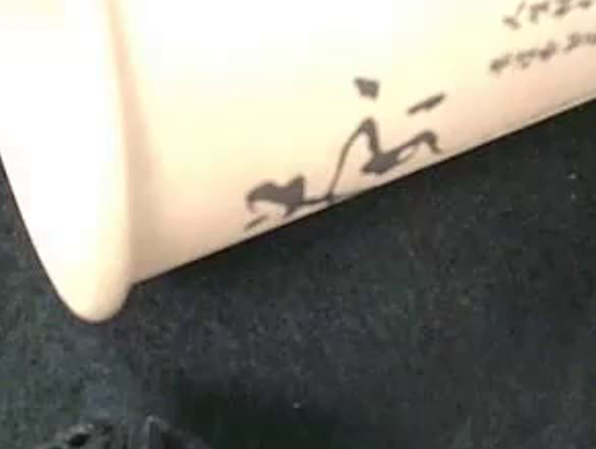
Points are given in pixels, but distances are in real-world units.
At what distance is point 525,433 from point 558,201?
0.134 feet

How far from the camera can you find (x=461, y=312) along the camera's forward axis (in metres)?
0.17

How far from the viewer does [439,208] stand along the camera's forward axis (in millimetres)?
168

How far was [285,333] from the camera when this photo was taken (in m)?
0.16

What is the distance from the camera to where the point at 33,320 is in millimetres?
155

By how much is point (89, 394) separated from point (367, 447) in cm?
4.9

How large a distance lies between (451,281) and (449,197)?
0.01m

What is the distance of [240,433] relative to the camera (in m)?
0.16

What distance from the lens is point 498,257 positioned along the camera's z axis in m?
0.17

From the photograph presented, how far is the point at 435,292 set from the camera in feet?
0.54

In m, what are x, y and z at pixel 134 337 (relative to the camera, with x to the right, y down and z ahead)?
(-0.028, 0.019, 0.156)

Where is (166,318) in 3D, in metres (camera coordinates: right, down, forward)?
(-0.022, 0.016, 0.158)

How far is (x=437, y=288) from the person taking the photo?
16.6cm

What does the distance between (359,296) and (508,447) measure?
0.120 ft

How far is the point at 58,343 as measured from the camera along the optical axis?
0.15 meters

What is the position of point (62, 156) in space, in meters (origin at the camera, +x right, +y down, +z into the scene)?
(-0.037, -0.011, 0.146)
